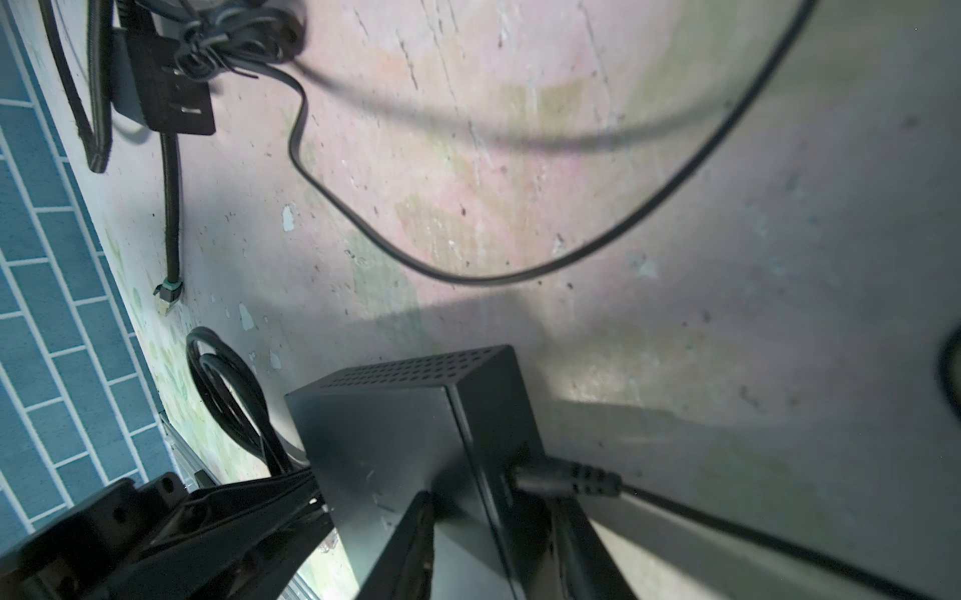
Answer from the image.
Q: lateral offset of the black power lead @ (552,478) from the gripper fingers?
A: right: 0.6 inches
